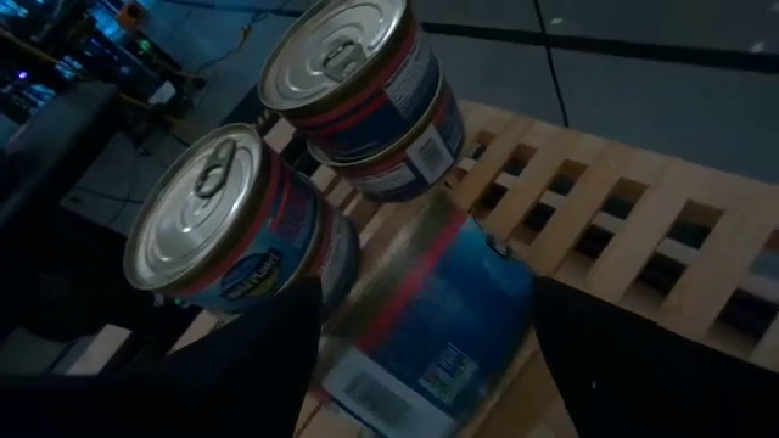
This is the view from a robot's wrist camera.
To line the gripper up with the slats at (x=633, y=231), it needs to move 3.4 inches right.
